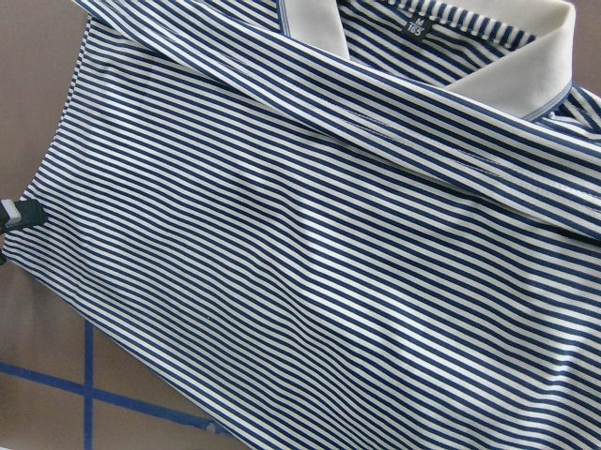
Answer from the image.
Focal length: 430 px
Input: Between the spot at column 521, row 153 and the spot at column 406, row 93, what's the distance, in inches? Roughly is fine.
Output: 3in
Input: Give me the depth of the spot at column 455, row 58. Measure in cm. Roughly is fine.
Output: 26cm
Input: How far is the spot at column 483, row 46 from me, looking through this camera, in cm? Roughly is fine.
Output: 25cm
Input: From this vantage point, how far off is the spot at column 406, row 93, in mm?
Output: 256mm
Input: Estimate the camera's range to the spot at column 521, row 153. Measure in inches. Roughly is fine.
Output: 9in
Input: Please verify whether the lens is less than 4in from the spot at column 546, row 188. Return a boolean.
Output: False
